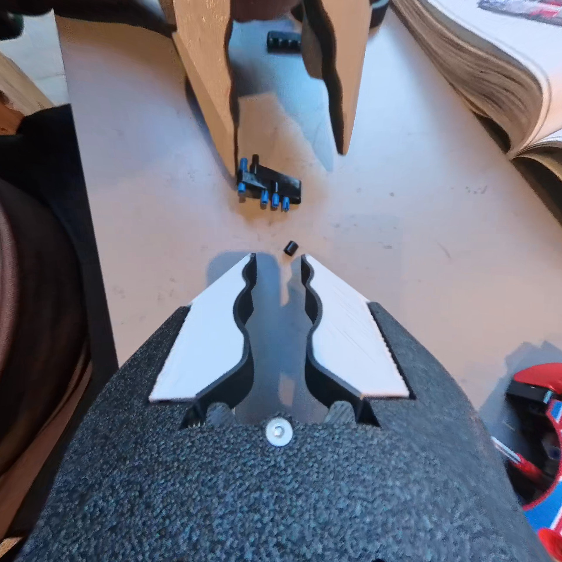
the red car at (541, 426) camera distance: 13.6 cm.
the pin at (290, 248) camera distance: 16.0 cm.
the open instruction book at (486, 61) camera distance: 17.5 cm.
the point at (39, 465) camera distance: 20.0 cm.
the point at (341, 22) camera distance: 11.3 cm.
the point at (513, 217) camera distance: 17.8 cm.
